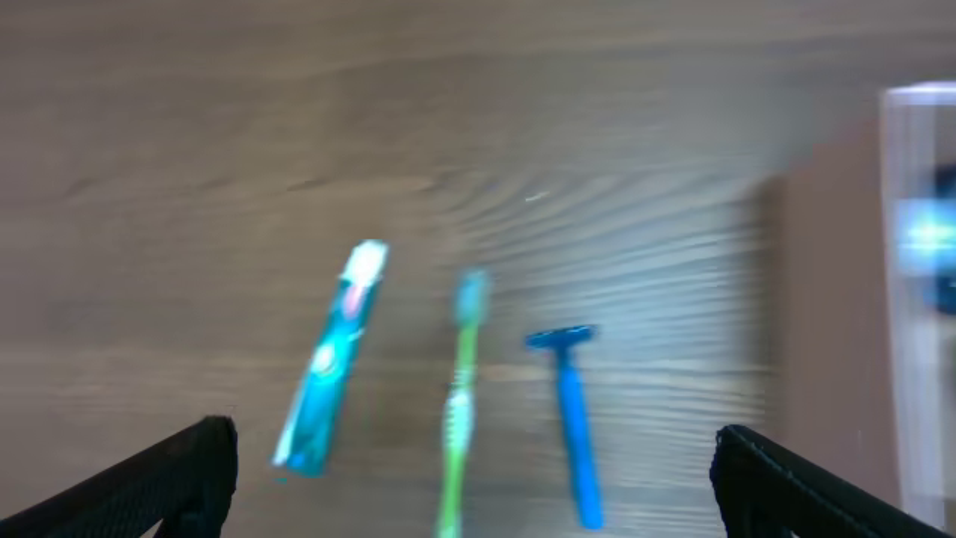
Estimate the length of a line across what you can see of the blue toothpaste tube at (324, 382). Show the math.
Real span ≈ 15.3 cm
Edge pixels: (295, 472), (372, 240)
Span in pixels = √((372 − 295)² + (472 − 240)²) = 244 px
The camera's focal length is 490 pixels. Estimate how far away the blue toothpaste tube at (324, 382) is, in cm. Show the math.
Distance from the camera = focal length × real span ÷ span in pixels = 490 × 15.3 ÷ 244 = 30.7 cm
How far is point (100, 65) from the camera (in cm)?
37.4
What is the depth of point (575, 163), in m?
0.319
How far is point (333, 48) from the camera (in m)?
0.353
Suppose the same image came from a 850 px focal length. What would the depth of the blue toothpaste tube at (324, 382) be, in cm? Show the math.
Distance from the camera = focal length × real span ÷ span in pixels = 850 × 15.3 ÷ 244 = 53.3 cm
